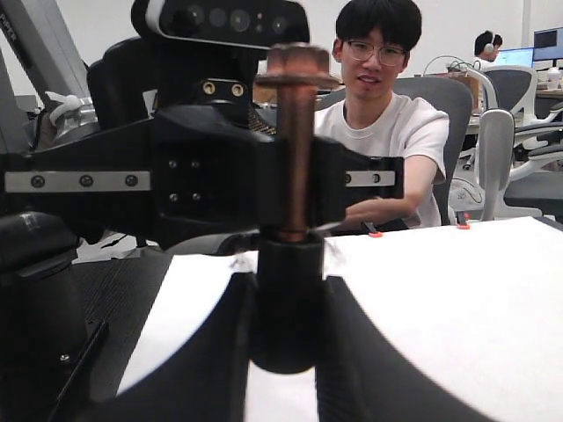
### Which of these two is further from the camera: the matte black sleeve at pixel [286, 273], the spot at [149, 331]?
The farther one is the spot at [149, 331].

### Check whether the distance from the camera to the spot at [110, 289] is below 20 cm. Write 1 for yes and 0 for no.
0

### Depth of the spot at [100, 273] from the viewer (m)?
0.646 m.

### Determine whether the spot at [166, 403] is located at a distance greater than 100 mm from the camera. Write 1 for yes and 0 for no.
0

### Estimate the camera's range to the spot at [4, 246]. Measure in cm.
It's 36.7 cm away.

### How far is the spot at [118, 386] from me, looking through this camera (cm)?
Close to 39.1 cm.

